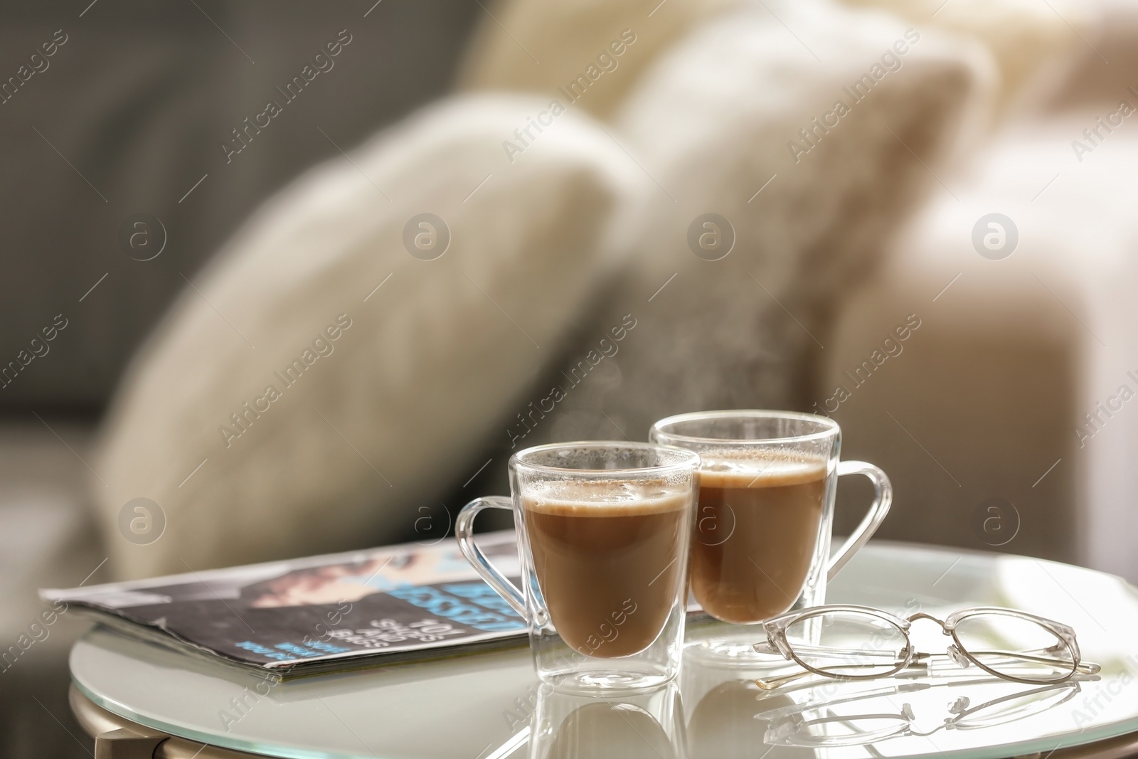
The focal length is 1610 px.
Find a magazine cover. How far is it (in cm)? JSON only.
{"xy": [320, 609], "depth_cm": 73.3}
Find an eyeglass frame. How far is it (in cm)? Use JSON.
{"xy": [910, 654], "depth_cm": 64.9}
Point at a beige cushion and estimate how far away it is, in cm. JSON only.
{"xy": [365, 338], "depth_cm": 105.9}
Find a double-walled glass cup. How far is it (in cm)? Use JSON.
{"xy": [599, 559], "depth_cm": 62.7}
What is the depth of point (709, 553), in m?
0.67
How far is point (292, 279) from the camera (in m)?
1.09
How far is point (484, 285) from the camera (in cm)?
104.8
